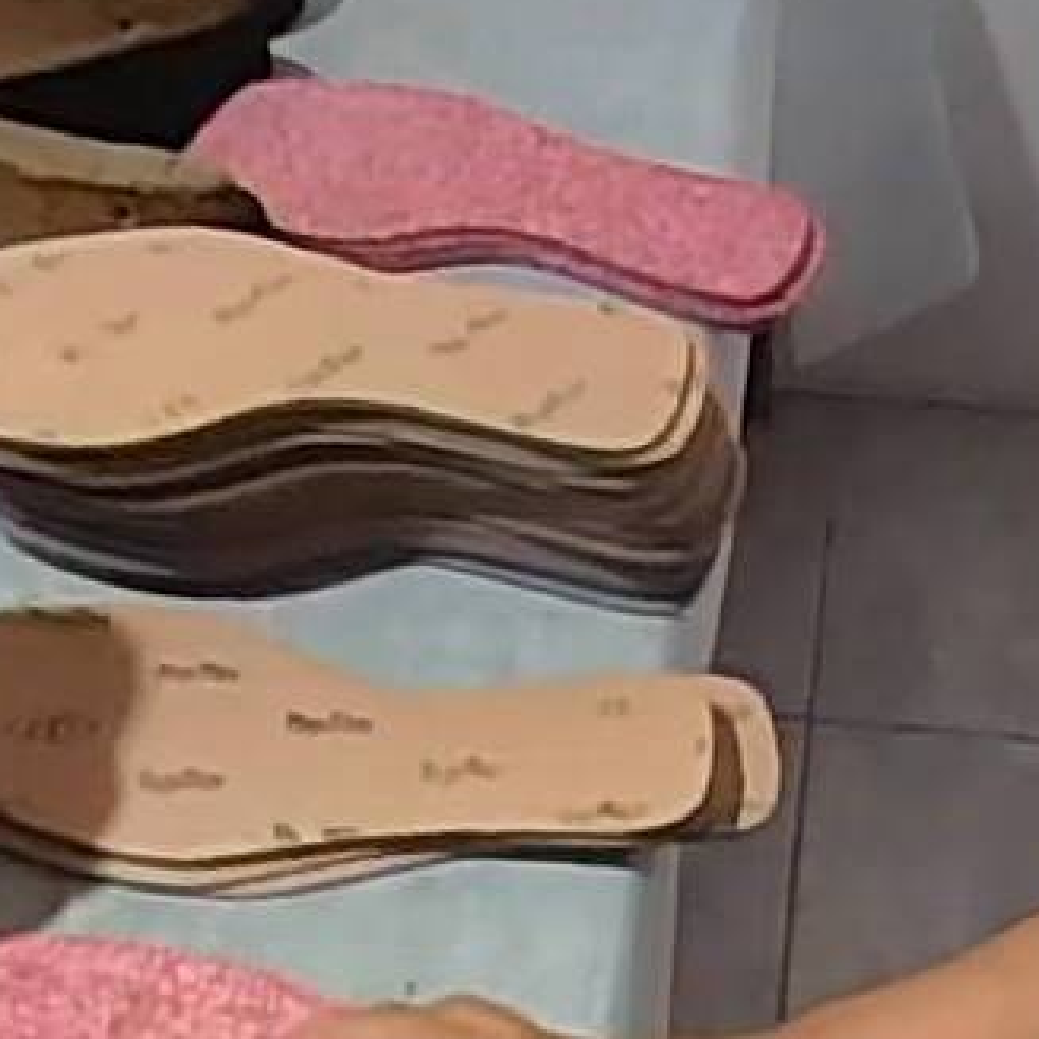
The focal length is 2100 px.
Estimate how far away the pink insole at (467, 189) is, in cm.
80.9
